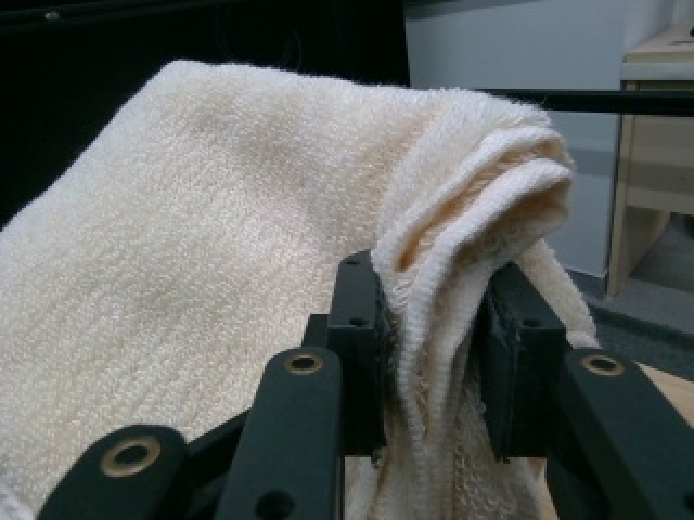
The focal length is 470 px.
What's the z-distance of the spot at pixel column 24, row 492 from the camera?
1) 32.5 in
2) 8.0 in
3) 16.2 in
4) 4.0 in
4)

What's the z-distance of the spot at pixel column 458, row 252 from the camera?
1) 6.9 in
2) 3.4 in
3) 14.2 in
2)

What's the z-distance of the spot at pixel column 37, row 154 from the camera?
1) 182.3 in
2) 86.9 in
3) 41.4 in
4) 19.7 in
3)

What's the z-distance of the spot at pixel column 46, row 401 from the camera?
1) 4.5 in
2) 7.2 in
1)

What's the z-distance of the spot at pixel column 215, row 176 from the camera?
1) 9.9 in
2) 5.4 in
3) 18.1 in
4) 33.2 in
2)

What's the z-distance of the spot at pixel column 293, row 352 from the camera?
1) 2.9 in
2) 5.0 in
1)

